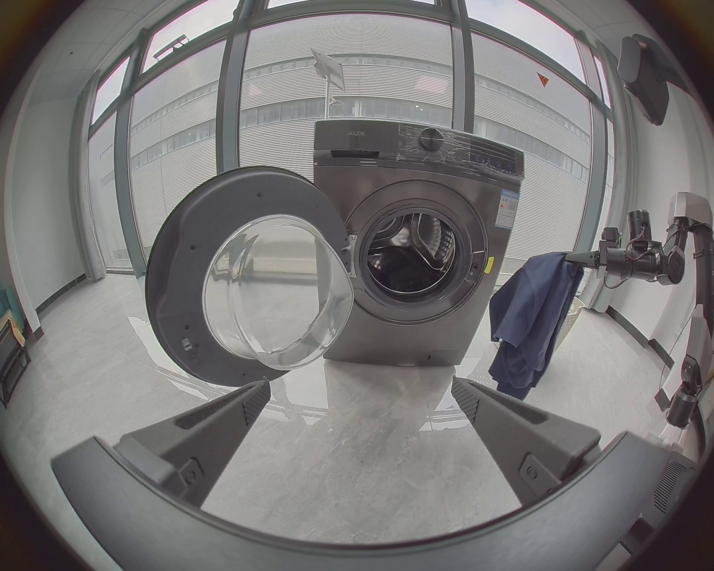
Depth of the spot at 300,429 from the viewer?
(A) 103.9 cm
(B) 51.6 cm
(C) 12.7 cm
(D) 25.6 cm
B
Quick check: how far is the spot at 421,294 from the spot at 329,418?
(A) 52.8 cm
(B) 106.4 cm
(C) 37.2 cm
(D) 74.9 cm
A
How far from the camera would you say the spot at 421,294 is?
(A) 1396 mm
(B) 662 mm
B
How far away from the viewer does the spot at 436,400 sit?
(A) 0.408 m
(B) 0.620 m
B
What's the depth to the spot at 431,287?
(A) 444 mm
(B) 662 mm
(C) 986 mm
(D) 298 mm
B
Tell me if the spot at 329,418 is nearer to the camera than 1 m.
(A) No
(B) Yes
B
